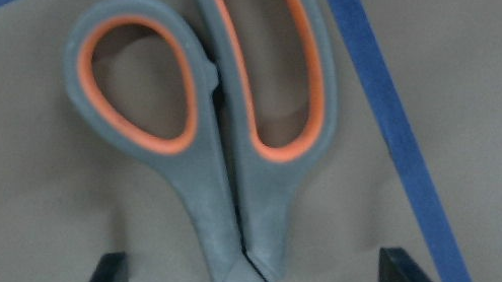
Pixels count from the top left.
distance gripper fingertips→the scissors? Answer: 2 cm.
